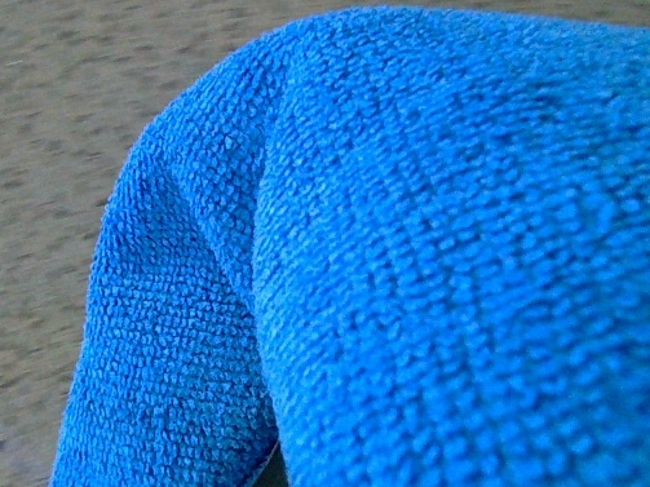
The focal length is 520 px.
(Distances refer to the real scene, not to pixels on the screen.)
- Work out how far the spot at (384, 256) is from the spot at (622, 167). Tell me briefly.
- ~0.024m
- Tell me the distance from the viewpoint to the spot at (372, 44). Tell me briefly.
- It's about 0.070m away.
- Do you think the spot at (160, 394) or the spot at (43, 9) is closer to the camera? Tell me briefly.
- The spot at (160, 394) is in front.
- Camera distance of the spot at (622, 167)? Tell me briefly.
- 0.050m from the camera.
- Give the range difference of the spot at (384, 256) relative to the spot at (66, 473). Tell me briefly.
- Depth difference is -0.035m.
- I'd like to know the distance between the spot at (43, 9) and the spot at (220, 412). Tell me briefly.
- Best guess: 0.117m.
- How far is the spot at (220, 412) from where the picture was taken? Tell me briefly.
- That's 0.083m.
